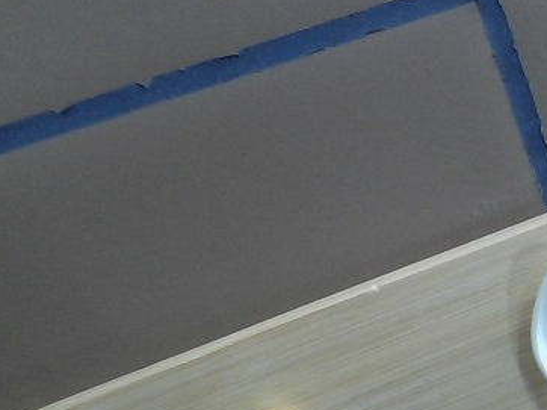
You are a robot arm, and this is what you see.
what is distance of the spot at pixel (513, 194) to the camera
Answer: ~26.6 cm
Determine whether the spot at pixel (115, 257) is located at a distance greater than 10 cm from the camera. (Y/N)
Answer: Y
camera to the spot at pixel (405, 326) distance pls
Answer: ~24.6 cm
Depth of the spot at pixel (363, 44) from the viewer?
Answer: ~26.9 cm
